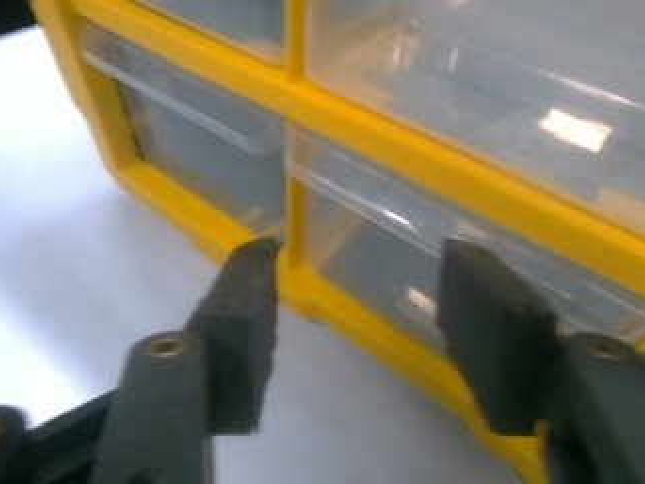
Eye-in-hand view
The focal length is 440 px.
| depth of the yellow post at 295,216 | 183 mm |
